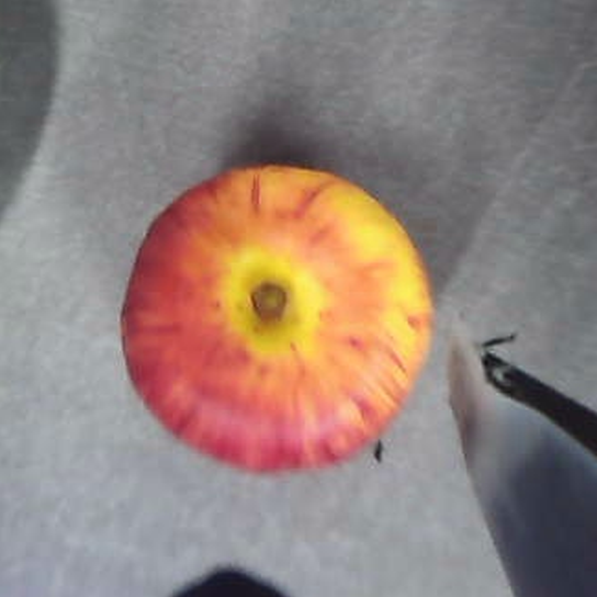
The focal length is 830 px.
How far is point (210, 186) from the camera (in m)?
0.184
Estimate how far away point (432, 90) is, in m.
0.239
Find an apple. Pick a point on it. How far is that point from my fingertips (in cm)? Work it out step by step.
Where the fingertips would meet: pixel (215, 361), depth ≈ 13.4 cm
Apple: pixel (278, 315), depth ≈ 17.5 cm
Ahead = object depth - fingertip depth = 17.5 - 13.4 = 4.1 cm
Right of the fingertips ≈ 1.3 cm
Down from the fingertips ≈ -0.2 cm
Total distance = √(ahead² + right² + down²) = √(4.1² + 1.3² + (-0.2)²) = 4.3 cm
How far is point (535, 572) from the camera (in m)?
0.107
